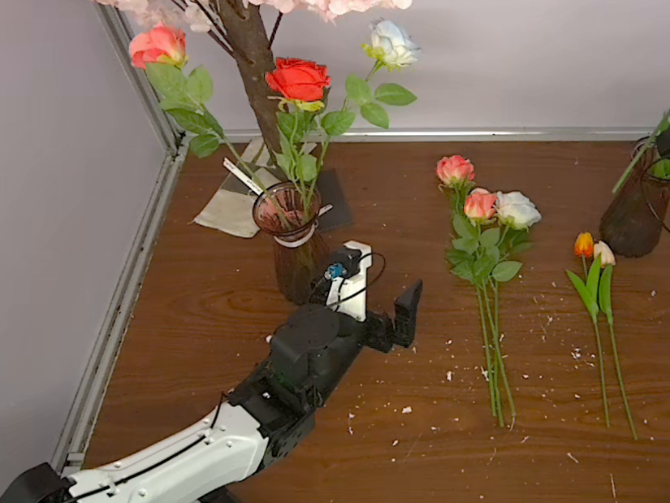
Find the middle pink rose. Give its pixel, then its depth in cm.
(480, 205), 105.5 cm
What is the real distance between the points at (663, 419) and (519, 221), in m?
0.38
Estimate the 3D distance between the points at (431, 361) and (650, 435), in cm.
33.4
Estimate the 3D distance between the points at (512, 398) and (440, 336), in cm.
15.5
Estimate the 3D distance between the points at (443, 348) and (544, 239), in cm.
27.7
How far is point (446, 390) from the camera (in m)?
0.90
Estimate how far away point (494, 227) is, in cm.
107.1
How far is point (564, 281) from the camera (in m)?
1.01
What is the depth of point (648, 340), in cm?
93.6
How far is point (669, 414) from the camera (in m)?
0.86
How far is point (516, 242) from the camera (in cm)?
105.1
